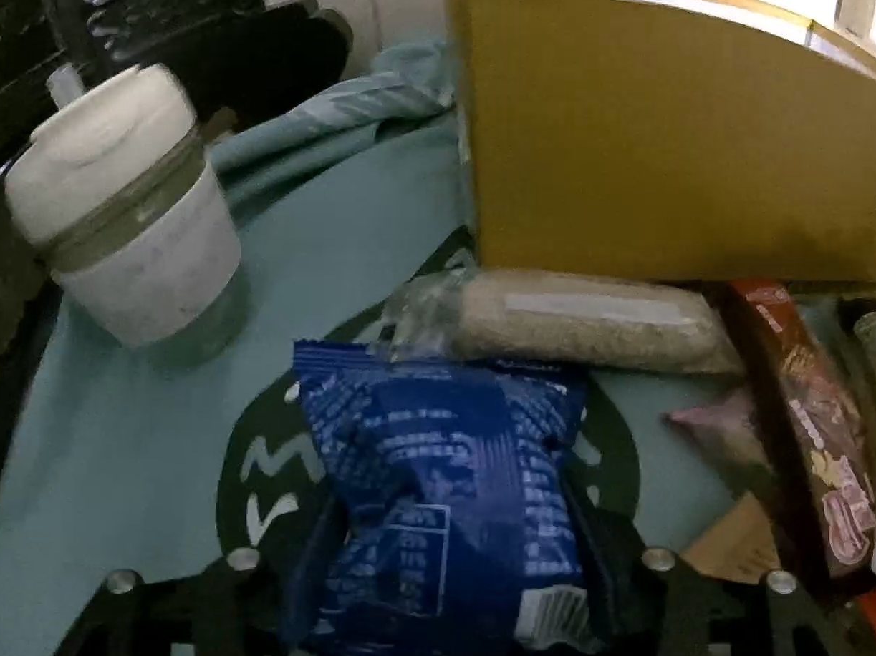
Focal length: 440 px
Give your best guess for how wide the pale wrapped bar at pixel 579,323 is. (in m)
0.03 metres wide.
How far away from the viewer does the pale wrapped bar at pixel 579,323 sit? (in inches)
5 inches, roughly.
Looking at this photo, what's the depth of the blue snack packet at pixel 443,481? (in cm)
Somewhere near 9 centimetres.
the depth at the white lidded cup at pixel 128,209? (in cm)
Maybe 11 centimetres.
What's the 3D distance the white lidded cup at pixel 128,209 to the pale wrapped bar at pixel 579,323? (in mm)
Estimated: 154 millimetres.
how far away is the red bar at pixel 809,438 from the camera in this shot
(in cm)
About 9 centimetres.
